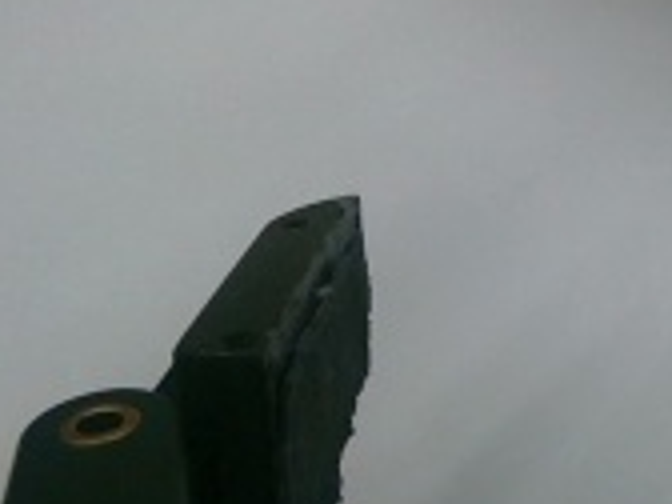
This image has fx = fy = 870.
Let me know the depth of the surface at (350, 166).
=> ~23.9 cm
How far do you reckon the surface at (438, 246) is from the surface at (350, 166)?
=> ~3.4 cm
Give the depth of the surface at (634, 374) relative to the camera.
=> ~20.4 cm
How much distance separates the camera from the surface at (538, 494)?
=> ~18.9 cm
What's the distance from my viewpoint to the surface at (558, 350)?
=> ~20.8 cm
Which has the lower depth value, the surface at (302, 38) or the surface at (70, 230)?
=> the surface at (70, 230)
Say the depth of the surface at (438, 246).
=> ~22.4 cm
